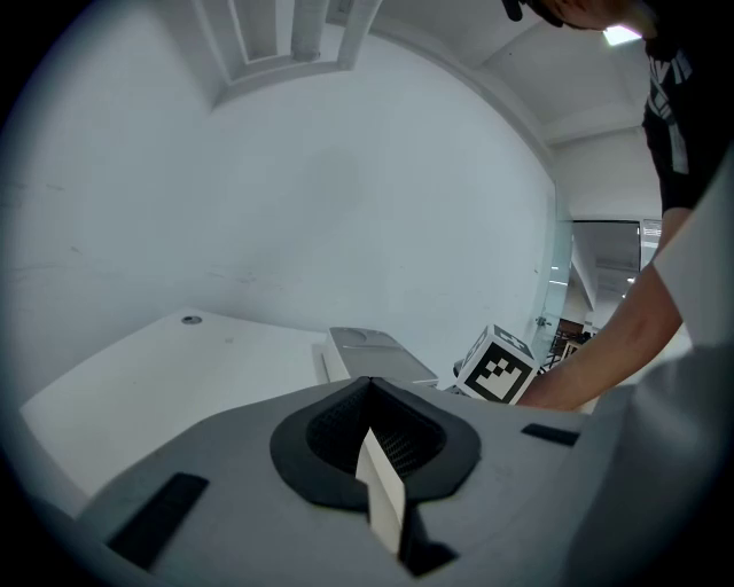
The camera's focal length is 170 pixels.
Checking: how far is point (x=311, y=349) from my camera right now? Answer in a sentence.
In camera coordinates, point (x=311, y=349) has a depth of 18.8 inches.

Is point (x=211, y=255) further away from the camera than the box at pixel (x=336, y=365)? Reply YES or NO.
YES.

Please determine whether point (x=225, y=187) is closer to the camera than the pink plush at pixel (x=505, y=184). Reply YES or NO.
I don't see the pink plush anywhere in the frame.

